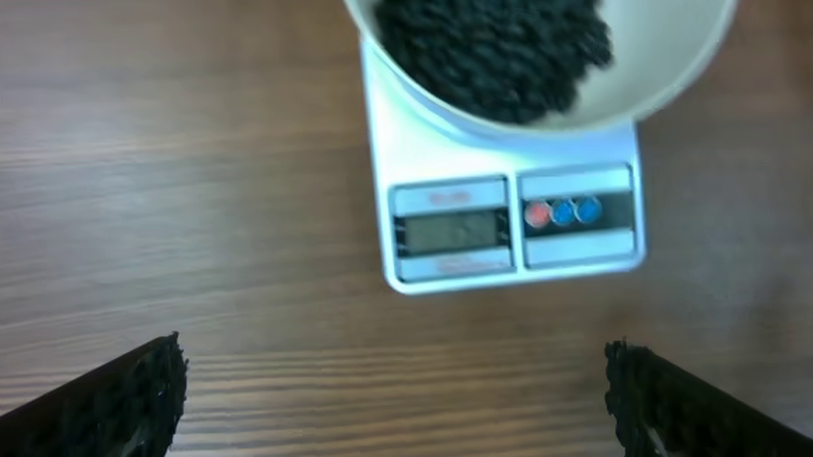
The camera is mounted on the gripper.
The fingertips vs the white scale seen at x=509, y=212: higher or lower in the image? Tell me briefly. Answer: In the image, the fingertips appear lower than the white scale seen at x=509, y=212.
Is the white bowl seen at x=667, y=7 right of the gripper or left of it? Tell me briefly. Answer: Looks like right.
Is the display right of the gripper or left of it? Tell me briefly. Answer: Looks like right.
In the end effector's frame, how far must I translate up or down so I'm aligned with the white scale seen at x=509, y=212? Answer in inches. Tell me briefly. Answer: Move 1.8 inches down.
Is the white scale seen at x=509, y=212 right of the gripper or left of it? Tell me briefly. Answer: Looks like right.
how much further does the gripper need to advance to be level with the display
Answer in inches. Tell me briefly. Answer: Roughly 6.1 inches ahead of the tips.
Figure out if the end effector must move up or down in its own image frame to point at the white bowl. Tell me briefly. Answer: Up.
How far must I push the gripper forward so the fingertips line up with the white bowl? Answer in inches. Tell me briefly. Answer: 6.5 inches from the fingertips.
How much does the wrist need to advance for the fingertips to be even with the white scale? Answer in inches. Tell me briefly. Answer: Around 6.3 inches forward.
